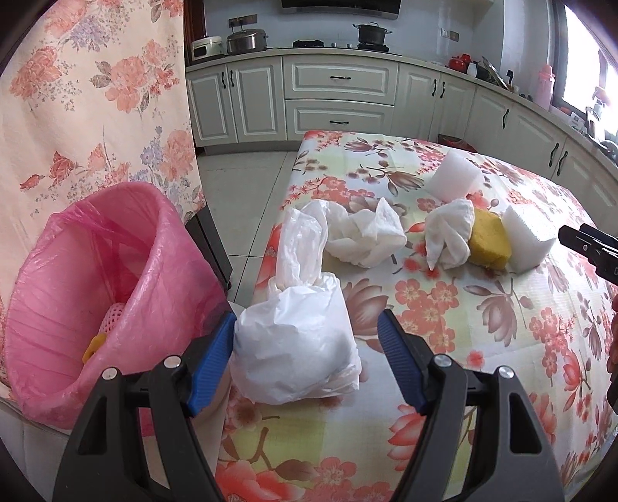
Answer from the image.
<question>What's farther from the viewpoint: point (476, 266) or the crinkled white plastic bag at (296, 348)?</question>
<answer>Point (476, 266) is further.</answer>
<question>What's farther from the viewpoint: point (197, 101) or point (463, 411)?</question>
<answer>Point (197, 101) is further.</answer>
<question>What's farther from the viewpoint: point (307, 288) or point (283, 54)?</question>
<answer>Point (283, 54) is further.</answer>
<question>What's farther from the viewpoint: point (270, 116) or point (267, 320)?</question>
<answer>Point (270, 116) is further.</answer>
<question>How far is point (283, 54) located from the crinkled white plastic bag at (296, 348)?</question>
<answer>Approximately 163 cm.</answer>
<question>How far is point (270, 116) located from point (476, 266)?</question>
<answer>Close to 164 cm.</answer>
